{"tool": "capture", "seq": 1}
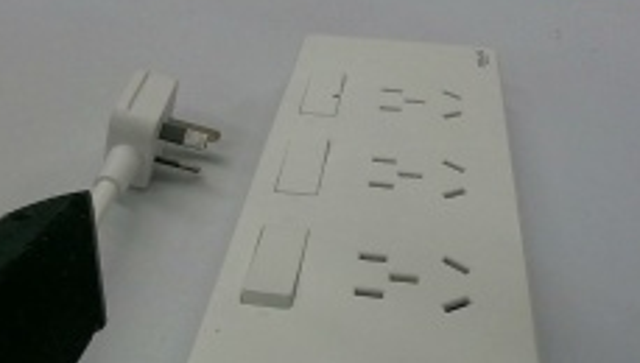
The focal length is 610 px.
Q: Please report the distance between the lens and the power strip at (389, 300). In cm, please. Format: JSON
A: {"answer_cm": 16.2}
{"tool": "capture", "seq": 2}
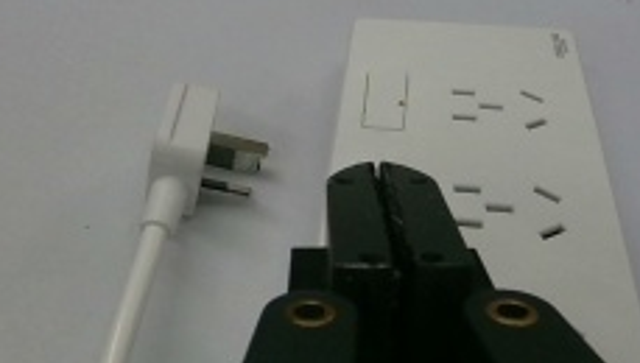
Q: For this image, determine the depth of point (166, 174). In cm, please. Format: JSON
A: {"answer_cm": 18.5}
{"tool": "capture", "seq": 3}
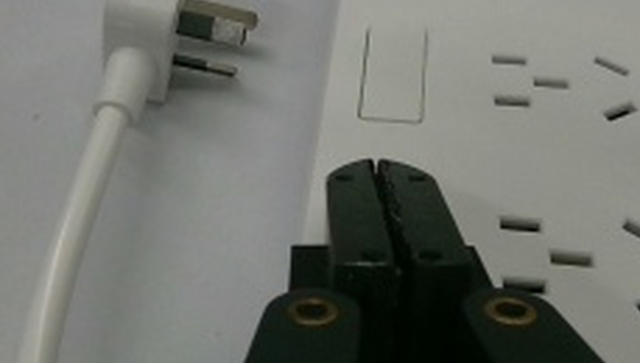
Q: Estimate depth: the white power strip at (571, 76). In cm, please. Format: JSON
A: {"answer_cm": 13.7}
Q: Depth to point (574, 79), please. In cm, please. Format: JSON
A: {"answer_cm": 13.6}
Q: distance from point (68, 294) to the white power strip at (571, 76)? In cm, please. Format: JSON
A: {"answer_cm": 11.7}
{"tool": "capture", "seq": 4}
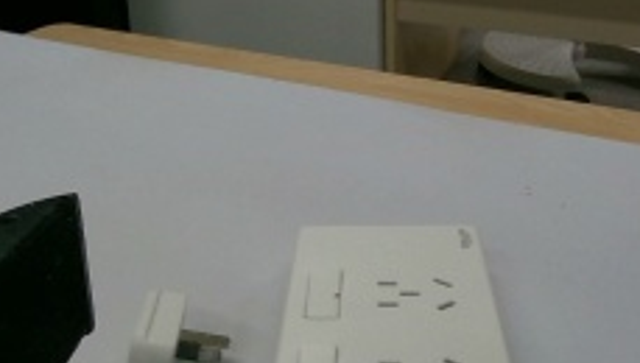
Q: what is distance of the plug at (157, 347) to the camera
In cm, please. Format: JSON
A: {"answer_cm": 22.2}
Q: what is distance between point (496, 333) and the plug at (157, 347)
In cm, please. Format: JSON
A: {"answer_cm": 12.6}
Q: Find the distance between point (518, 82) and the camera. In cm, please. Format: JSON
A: {"answer_cm": 183.3}
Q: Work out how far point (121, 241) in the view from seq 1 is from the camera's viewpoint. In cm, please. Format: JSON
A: {"answer_cm": 21.0}
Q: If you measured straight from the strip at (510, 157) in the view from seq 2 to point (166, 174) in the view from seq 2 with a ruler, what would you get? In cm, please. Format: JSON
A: {"answer_cm": 10.6}
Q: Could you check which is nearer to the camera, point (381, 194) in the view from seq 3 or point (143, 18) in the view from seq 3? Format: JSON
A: {"answer": "point (381, 194) in the view from seq 3"}
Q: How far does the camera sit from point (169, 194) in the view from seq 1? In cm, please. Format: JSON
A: {"answer_cm": 22.8}
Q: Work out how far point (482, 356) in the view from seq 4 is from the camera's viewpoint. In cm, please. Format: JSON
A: {"answer_cm": 22.2}
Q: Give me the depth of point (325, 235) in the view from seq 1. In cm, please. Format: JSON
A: {"answer_cm": 17.9}
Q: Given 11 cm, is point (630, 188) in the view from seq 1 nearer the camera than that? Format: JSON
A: {"answer": false}
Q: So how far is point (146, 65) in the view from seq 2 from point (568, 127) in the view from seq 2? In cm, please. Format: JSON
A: {"answer_cm": 17.1}
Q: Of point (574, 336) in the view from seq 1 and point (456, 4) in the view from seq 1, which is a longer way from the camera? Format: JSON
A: {"answer": "point (456, 4) in the view from seq 1"}
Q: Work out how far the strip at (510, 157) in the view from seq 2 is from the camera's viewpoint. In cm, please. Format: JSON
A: {"answer_cm": 18.8}
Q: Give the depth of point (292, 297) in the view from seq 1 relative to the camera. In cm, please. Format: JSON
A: {"answer_cm": 16.2}
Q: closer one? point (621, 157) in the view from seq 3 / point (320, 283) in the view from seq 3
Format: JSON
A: {"answer": "point (320, 283) in the view from seq 3"}
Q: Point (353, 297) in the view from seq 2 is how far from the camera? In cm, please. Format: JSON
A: {"answer_cm": 7.6}
